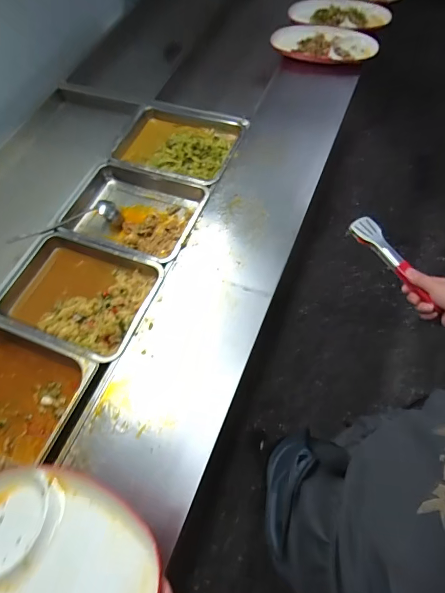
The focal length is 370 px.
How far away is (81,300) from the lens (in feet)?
2.773

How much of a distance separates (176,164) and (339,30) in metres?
0.670

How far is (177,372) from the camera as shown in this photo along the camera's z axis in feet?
2.460

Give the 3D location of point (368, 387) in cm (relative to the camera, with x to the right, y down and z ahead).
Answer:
(56.3, 35.2, 142.1)

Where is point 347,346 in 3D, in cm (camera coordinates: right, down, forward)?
(50.6, 20.2, 149.1)

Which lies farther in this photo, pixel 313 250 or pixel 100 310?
pixel 313 250

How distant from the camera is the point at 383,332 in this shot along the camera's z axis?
1482mm

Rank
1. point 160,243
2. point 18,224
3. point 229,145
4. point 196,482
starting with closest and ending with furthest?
1. point 196,482
2. point 160,243
3. point 229,145
4. point 18,224

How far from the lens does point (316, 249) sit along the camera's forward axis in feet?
5.579

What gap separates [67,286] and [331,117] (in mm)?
850

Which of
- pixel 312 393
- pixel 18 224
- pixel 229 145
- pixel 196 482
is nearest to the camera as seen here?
pixel 196 482

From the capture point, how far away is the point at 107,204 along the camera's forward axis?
93.1 centimetres

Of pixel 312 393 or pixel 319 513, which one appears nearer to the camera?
pixel 319 513

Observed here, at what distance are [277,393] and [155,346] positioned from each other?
32.28 inches

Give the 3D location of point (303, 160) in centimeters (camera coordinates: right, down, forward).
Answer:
(22.8, -38.5, 104.2)

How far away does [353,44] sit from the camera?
3.641 feet

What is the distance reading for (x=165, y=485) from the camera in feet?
2.144

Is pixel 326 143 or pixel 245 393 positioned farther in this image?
pixel 245 393

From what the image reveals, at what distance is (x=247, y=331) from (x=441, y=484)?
53.3cm

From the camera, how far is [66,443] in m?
0.695

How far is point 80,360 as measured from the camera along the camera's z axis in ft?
2.456

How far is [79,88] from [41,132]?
208 mm

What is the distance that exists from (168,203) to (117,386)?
1.687 ft
